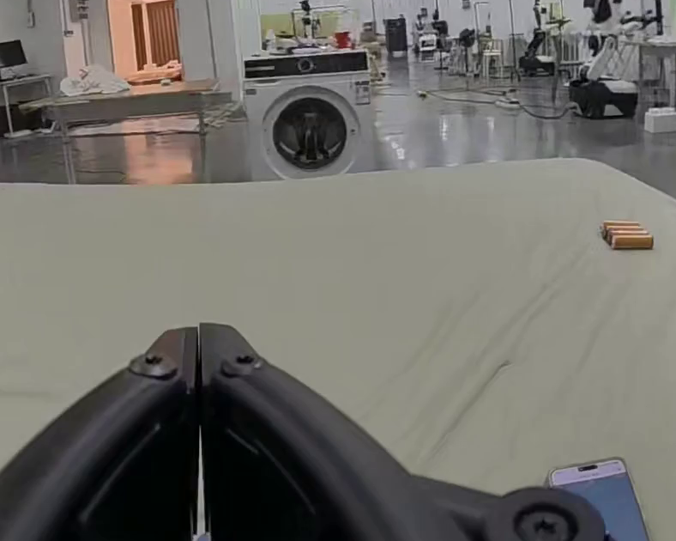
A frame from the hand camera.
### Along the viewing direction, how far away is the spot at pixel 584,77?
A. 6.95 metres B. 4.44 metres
B

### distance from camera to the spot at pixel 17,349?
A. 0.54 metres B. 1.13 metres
A

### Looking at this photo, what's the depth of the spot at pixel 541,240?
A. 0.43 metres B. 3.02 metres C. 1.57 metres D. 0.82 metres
D

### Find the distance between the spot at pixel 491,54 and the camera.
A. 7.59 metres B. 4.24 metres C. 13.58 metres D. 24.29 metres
A

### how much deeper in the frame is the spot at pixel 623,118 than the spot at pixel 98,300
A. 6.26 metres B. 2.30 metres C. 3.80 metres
C

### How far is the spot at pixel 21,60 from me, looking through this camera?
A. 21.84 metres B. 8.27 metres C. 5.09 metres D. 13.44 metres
C

